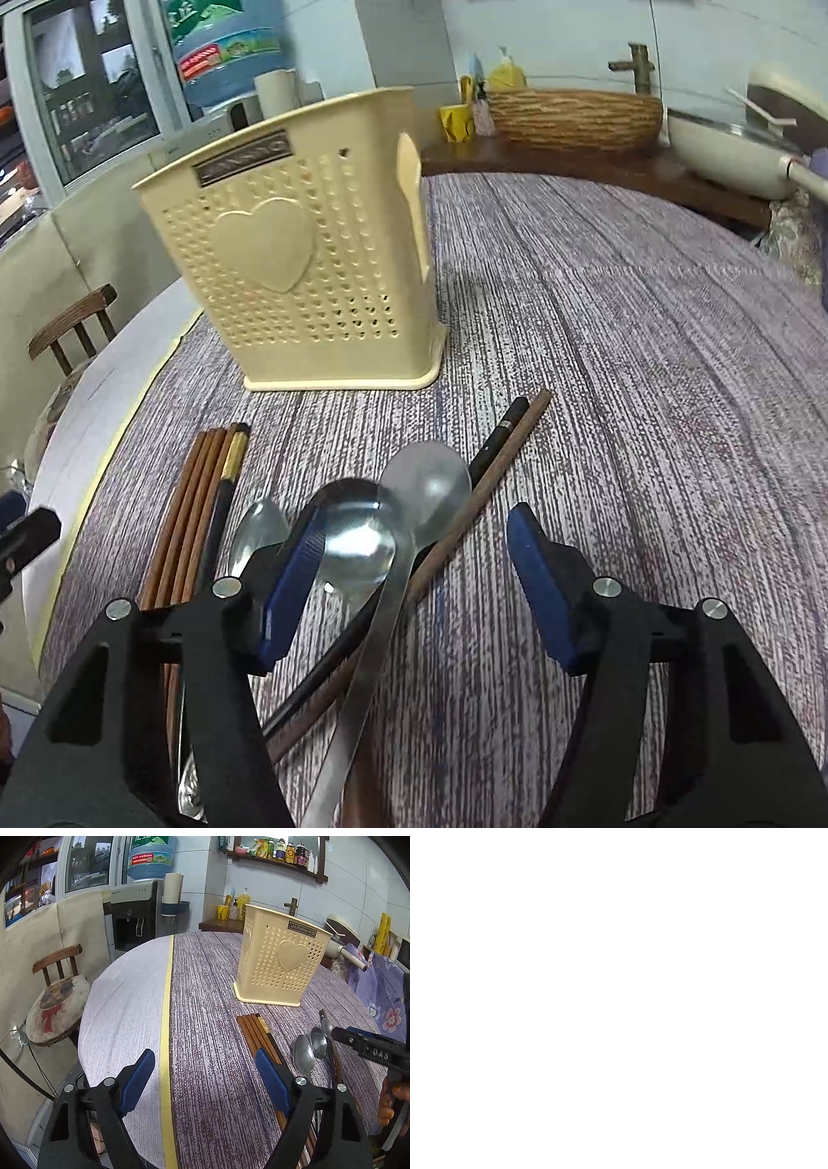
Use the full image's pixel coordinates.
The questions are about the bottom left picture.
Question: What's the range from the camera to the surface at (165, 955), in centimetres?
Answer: The depth of the surface at (165, 955) is 37.4 centimetres.

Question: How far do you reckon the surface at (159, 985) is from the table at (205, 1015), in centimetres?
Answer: The table at (205, 1015) lies at a distance from the surface at (159, 985) of about 10.7 centimetres.

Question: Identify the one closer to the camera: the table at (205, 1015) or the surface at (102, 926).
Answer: Between the table at (205, 1015) and the surface at (102, 926), the one that comes first in depth is the table at (205, 1015).

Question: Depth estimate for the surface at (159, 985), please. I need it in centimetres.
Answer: The camera is separated from the surface at (159, 985) by 27.2 centimetres.

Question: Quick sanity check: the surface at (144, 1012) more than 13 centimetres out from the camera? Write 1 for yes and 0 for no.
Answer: 1

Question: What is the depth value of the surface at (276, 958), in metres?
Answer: The surface at (276, 958) is at a depth of 0.203 metres.

